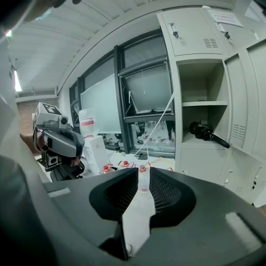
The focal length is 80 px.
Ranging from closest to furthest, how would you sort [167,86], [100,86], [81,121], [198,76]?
[198,76] < [167,86] < [81,121] < [100,86]

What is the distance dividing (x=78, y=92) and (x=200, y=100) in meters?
3.095

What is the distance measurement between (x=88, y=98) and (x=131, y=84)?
1482 millimetres

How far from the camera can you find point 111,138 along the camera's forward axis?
1.838m

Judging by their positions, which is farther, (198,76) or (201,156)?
(198,76)

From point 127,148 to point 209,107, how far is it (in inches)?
55.22

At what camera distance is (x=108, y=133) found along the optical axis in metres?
1.809

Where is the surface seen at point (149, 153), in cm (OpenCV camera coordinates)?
(28.5, 36.7, 134.8)

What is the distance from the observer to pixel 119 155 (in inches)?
61.02

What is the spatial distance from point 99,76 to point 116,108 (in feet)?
3.526

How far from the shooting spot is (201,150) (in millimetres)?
305

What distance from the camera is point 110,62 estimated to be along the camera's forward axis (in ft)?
4.589

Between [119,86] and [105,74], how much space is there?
716 millimetres

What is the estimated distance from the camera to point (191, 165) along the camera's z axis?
1.140 ft

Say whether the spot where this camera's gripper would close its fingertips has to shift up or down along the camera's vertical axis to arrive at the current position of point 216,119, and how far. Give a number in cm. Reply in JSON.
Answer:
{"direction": "up", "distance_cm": 14.4}

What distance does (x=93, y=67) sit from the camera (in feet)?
5.579

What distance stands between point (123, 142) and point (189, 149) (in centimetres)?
127.2

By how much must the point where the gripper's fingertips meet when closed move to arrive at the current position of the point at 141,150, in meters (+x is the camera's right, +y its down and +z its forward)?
(0.149, 0.282, 1.360)

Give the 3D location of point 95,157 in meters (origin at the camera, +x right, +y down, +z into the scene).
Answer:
(-0.608, 0.383, 1.200)

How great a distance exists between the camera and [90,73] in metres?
1.863

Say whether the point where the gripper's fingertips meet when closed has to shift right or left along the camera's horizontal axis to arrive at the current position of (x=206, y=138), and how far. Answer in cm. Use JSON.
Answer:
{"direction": "right", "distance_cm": 37.2}

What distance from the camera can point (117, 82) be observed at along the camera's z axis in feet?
4.073

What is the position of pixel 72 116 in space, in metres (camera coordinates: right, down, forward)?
(-2.469, -0.656, 2.820)

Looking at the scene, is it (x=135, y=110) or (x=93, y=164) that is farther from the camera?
(x=135, y=110)

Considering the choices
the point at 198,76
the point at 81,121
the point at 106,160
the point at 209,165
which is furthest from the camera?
the point at 106,160

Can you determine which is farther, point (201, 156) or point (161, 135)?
point (161, 135)

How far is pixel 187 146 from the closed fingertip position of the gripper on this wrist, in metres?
0.355
